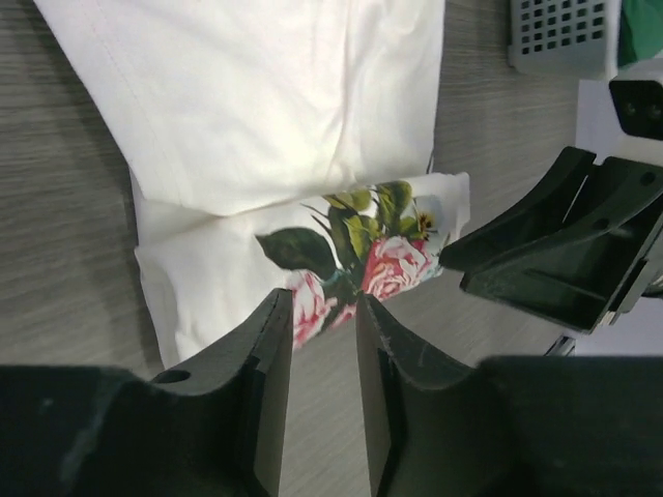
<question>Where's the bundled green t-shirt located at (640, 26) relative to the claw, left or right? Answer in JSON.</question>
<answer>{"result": "right"}</answer>
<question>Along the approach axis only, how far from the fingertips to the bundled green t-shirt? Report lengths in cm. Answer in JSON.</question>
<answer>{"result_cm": 28.8}</answer>
